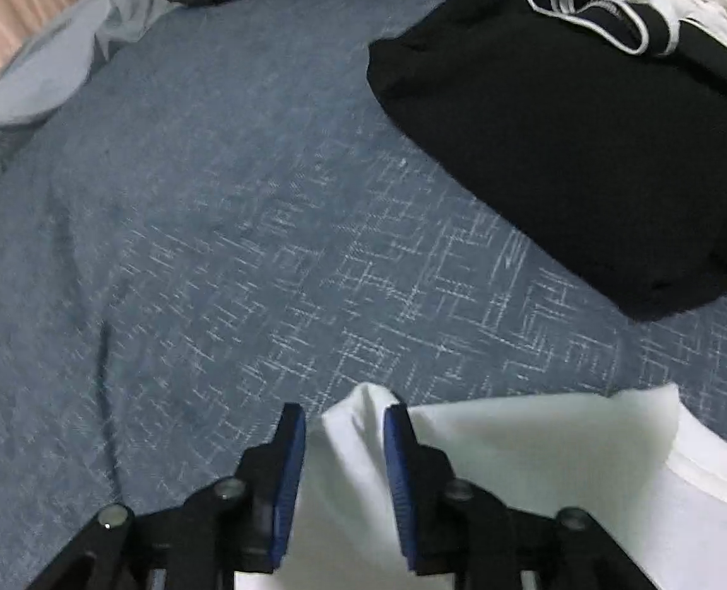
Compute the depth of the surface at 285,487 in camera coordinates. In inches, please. 3.2 in
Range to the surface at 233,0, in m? 0.451 m
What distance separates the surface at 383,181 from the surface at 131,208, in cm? 18.8 cm
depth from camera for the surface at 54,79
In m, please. 0.476 m
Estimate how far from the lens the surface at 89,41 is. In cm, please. 50.2 cm
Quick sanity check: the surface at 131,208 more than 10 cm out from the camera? yes
